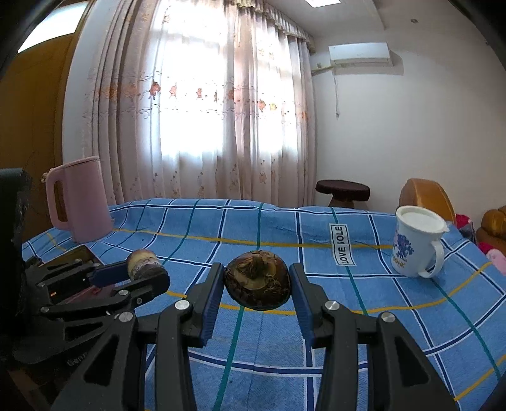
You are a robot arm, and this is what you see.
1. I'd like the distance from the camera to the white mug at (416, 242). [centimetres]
Close to 21.6 centimetres.
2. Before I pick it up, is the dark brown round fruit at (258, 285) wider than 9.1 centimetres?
no
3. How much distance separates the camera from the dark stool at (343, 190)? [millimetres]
The depth is 1802 millimetres.
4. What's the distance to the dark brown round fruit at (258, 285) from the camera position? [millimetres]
Estimated at 104 millimetres.
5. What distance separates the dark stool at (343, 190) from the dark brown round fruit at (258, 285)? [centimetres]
Around 194.2 centimetres, point to point.
